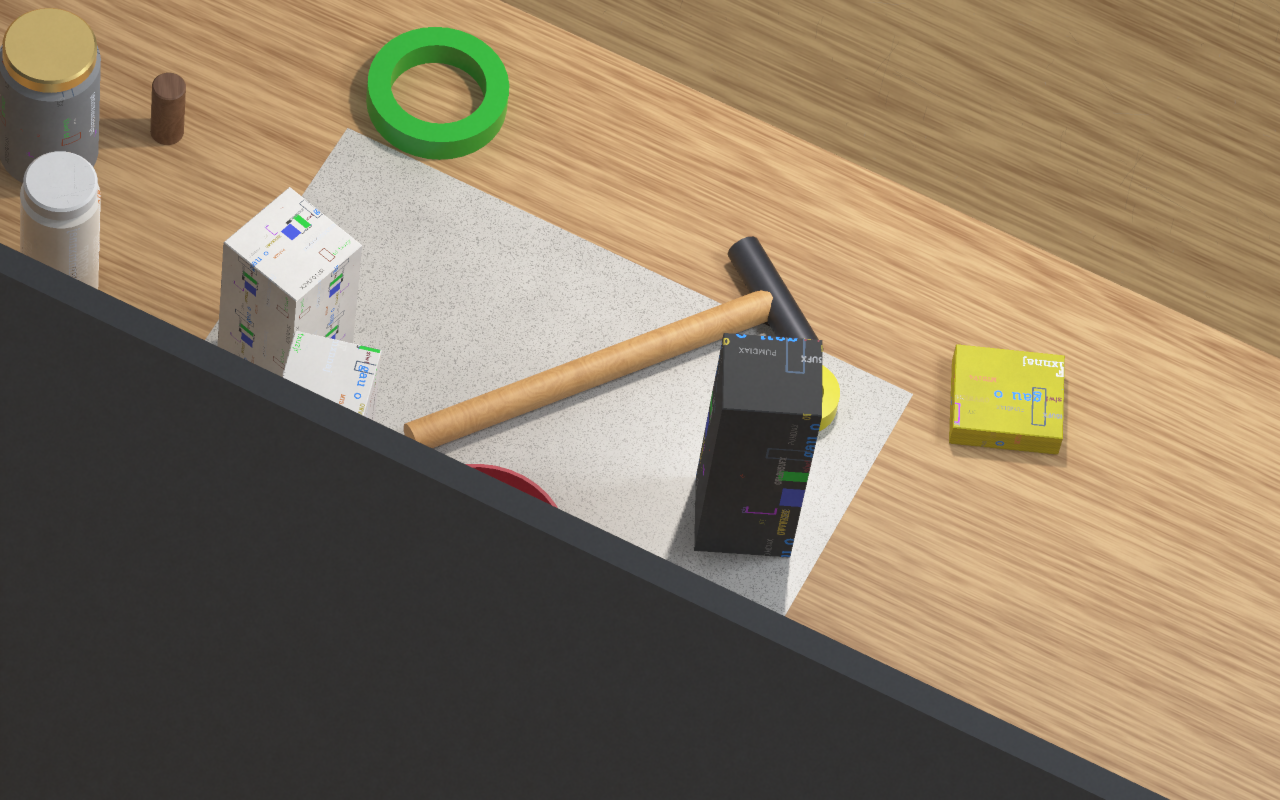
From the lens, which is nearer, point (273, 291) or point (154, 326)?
point (154, 326)

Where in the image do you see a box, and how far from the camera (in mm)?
[286, 282], 4193 mm

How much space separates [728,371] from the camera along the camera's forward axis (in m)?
4.16

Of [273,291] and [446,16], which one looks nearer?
[273,291]

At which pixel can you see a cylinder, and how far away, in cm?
(168, 108), 442.3 cm

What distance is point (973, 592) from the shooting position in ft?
14.15

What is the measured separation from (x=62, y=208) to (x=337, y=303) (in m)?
0.22

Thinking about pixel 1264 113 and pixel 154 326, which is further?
pixel 1264 113

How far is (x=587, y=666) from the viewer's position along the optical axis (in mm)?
3714

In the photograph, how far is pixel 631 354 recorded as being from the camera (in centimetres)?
437.1

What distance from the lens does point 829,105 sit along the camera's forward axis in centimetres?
533.1

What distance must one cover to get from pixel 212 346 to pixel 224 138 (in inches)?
32.78

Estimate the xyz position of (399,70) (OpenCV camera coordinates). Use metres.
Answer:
(-0.191, -0.261, 4.515)

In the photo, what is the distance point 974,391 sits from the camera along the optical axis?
4.38 metres

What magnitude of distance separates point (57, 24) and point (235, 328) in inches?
10.91

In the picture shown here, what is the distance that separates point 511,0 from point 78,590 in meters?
1.52

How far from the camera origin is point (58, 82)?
4.31m

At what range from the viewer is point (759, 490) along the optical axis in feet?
13.89

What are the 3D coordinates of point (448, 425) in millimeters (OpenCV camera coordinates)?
(-145, 19, 4322)
